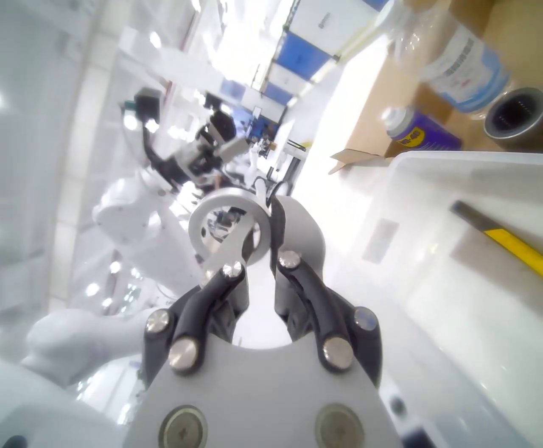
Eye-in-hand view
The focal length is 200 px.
Input: depth of the spot at 200,68
Output: About 392 cm.
Input: How much distance separates the camera from the spot at 50,69?
Output: Roughly 212 cm.
Input: Estimate depth: the spot at 353,27.
Output: Looks like 282 cm.
Input: How far away from the viewer does the spot at 444,235 sit?
Output: 25 cm or so.
